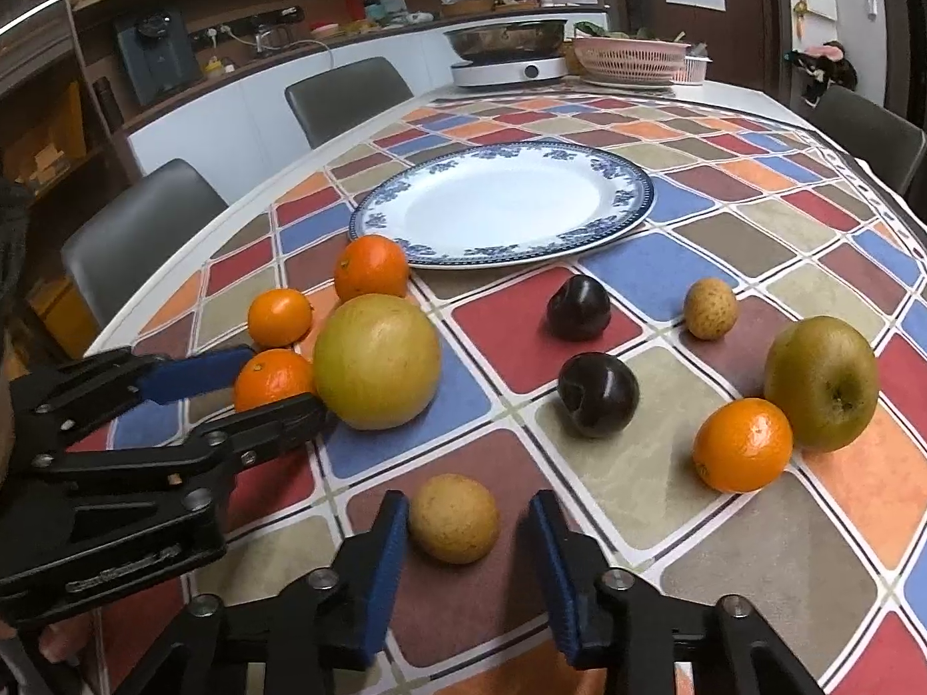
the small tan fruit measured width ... 2.6 centimetres
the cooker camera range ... 59.7 centimetres
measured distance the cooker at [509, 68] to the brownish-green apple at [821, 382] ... 78.8 centimetres
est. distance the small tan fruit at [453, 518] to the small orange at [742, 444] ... 8.8 centimetres
